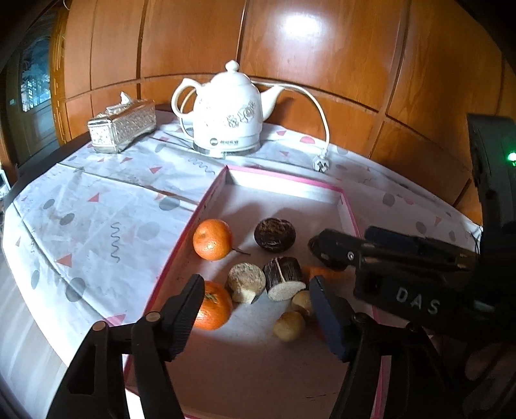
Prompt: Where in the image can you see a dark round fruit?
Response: (275, 234)

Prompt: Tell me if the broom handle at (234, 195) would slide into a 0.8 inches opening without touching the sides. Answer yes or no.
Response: I can't answer that: there isn't a broom handle in the photo.

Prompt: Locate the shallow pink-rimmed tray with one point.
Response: (284, 176)

